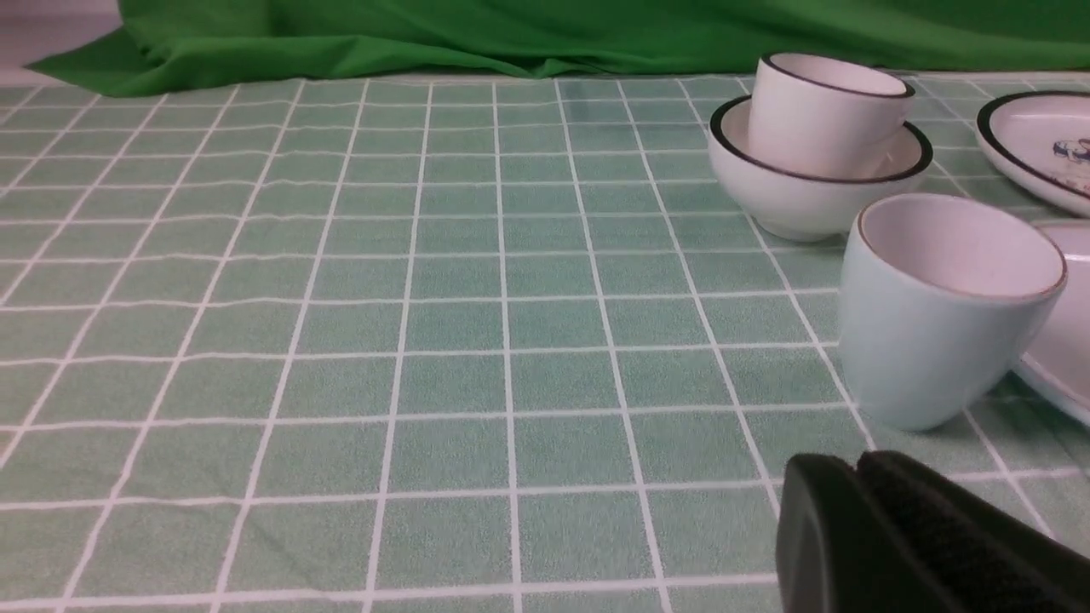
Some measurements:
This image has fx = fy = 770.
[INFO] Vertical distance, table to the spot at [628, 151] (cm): 0
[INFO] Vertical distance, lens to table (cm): 22
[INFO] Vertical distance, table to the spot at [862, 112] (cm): 8
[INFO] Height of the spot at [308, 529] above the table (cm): 0
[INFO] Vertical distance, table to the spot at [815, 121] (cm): 7
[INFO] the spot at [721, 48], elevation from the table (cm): 2
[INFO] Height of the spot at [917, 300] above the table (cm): 7
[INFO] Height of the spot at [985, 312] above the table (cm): 7
